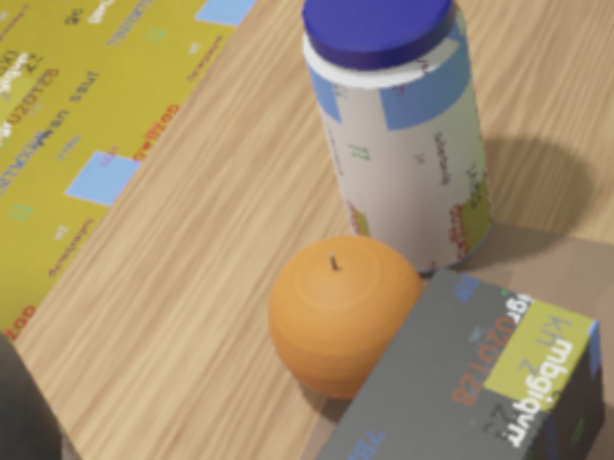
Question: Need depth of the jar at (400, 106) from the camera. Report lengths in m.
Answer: 0.535 meters

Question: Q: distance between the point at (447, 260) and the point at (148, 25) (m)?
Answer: 1.271 meters

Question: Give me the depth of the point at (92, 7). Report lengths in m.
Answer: 1.866 meters

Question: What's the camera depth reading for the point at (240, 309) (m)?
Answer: 0.635 meters

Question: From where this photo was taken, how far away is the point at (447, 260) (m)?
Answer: 0.615 meters

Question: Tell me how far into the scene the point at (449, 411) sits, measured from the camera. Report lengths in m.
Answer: 0.488 meters

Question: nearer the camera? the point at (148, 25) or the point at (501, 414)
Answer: the point at (501, 414)

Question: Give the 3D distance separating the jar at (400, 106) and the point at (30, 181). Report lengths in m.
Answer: 1.174 meters

